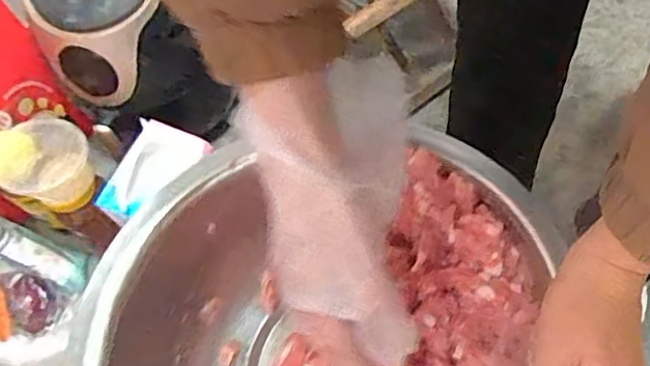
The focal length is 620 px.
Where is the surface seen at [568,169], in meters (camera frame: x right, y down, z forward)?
(0.419, -0.026, 1.016)

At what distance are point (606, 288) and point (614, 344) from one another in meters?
0.03

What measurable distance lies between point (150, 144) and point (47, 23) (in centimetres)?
23.9

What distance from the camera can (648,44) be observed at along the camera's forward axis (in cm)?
103.5

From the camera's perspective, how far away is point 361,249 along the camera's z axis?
295mm

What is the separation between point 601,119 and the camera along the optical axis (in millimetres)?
1028

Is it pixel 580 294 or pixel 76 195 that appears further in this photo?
pixel 76 195

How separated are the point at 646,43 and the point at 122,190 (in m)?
0.86

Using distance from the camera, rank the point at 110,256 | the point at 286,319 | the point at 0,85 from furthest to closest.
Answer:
the point at 0,85 → the point at 286,319 → the point at 110,256

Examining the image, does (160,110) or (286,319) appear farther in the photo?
(160,110)

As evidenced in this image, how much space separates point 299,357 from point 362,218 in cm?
12.6

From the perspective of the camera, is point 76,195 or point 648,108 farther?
point 76,195

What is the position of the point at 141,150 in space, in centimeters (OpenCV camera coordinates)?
(-21.2, -3.3, 84.6)

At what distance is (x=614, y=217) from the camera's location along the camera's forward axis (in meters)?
0.28

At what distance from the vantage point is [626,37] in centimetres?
106.0

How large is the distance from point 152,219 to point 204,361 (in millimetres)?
100

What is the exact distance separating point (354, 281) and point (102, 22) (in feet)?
2.52

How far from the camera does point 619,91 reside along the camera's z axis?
1034 millimetres

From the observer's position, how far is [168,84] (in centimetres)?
99.8

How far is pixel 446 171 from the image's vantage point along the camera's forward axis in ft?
1.27

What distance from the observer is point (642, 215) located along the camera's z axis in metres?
0.27

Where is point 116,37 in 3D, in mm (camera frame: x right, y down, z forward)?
(-261, -185, 949)

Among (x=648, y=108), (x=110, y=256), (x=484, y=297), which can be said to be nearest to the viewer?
(x=648, y=108)
